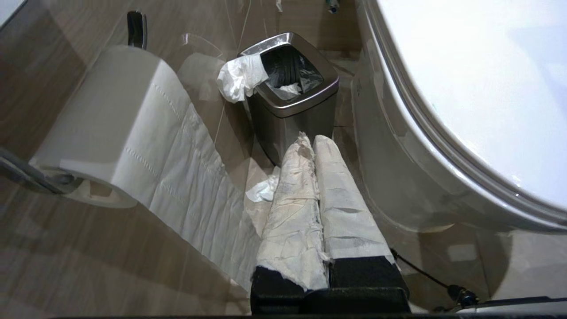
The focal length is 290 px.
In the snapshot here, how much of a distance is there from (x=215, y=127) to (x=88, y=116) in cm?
42.9

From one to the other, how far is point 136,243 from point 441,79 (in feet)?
1.46

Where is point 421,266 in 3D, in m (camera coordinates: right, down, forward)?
(0.336, 0.243, 0.688)

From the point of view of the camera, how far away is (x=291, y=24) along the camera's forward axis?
3.494ft

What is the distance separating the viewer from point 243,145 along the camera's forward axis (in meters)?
0.83

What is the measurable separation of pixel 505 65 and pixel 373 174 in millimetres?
416

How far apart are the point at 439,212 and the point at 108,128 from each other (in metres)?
0.56

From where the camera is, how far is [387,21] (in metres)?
0.46

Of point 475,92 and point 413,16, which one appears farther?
point 413,16

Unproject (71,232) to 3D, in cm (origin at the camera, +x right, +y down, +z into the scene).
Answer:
(-18.3, 5.8, 24.6)

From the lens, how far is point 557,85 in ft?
1.21

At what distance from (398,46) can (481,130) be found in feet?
0.56

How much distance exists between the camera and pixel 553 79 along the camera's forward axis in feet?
1.23

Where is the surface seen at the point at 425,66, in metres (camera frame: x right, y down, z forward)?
(0.202, -0.140, 0.399)

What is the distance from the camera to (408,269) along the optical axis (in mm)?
688

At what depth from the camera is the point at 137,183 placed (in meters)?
0.18

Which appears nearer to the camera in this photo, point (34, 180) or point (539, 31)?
point (34, 180)

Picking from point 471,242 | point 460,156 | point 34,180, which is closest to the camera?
point 34,180

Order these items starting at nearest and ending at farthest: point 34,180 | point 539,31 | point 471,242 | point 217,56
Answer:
point 34,180 < point 539,31 < point 217,56 < point 471,242

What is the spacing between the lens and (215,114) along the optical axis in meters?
0.60

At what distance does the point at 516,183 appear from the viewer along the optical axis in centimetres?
31.0

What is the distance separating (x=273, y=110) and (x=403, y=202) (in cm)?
37.2
